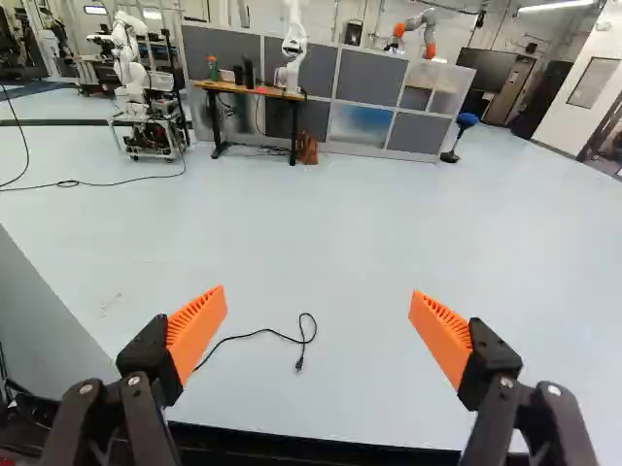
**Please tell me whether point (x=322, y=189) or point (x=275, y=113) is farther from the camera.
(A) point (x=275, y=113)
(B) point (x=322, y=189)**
(A) point (x=275, y=113)

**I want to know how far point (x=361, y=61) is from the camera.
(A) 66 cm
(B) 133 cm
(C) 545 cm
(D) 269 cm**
(D) 269 cm

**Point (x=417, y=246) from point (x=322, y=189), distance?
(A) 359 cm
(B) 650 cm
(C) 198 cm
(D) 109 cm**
(D) 109 cm

